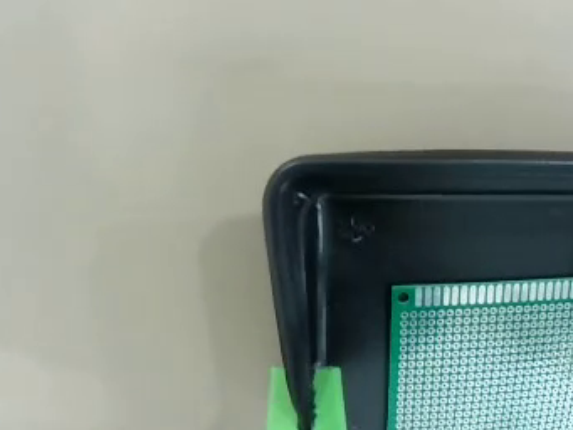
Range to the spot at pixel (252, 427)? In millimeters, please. About 170 millimeters.
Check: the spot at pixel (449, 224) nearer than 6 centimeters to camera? No.
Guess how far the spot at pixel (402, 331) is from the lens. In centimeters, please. Roughly 14.9 centimeters.
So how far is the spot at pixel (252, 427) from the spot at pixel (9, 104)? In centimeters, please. Approximately 11.3 centimeters.
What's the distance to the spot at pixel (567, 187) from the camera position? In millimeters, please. 124 millimeters.
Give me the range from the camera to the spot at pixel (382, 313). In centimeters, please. About 14.8 centimeters.
